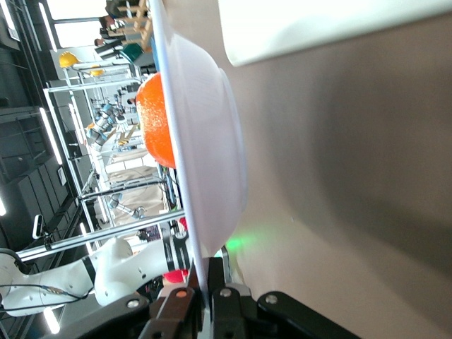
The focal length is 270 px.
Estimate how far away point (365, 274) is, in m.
0.251
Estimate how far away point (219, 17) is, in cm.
44.7
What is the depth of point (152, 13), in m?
0.109
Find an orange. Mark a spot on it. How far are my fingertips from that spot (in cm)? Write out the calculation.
Where the fingertips would meet: at (209, 270), depth ≈ 16.4 cm
Orange: at (151, 109), depth ≈ 17.1 cm
Ahead = object depth - fingertip depth = 17.1 - 16.4 = 0.7 cm
Right of the fingertips ≈ -3.7 cm
Down from the fingertips ≈ -9.8 cm
Distance = √(ahead² + right² + down²) = √(0.7² + (-3.7)² + (-9.8)²) = 10.5 cm
